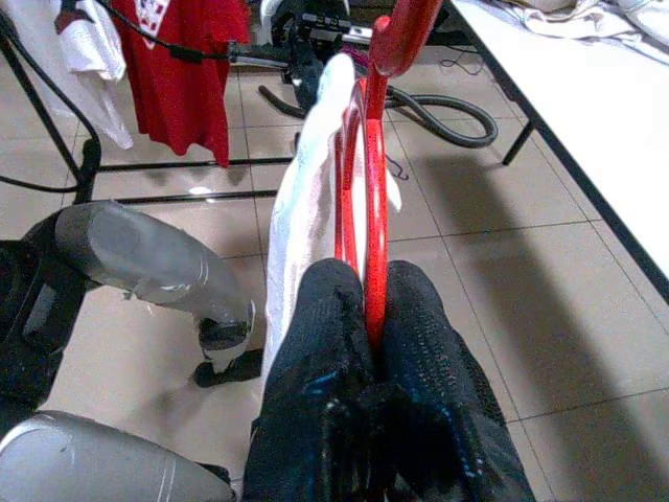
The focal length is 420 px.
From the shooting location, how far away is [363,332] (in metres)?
0.068

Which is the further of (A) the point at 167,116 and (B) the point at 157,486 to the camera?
(A) the point at 167,116

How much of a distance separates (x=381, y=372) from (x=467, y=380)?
14mm

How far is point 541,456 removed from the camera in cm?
94.3

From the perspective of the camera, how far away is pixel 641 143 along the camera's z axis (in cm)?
49.7

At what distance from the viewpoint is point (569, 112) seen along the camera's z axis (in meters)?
0.512

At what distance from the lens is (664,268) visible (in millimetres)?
389

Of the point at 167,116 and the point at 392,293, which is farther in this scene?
the point at 167,116

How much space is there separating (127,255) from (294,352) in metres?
0.451

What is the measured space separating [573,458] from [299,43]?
105.6cm

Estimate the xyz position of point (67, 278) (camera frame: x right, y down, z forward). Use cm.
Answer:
(-27.1, 3.4, 42.2)

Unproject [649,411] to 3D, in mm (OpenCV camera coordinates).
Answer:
(767, 405, 1016)

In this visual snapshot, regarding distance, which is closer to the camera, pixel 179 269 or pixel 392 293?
pixel 392 293

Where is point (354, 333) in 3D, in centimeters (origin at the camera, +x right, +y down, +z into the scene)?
(0.3, 1.4, 6.7)

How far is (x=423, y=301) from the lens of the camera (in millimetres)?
75

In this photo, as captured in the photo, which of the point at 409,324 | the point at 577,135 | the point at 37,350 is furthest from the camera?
the point at 577,135

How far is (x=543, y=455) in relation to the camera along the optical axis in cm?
94.5

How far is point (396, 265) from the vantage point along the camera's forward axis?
8.6 cm

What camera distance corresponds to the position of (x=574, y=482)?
918 millimetres

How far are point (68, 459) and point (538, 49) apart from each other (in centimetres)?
72.8

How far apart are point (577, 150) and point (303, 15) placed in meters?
0.344

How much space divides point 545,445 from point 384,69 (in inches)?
44.00

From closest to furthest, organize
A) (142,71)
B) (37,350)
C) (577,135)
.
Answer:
(37,350), (577,135), (142,71)
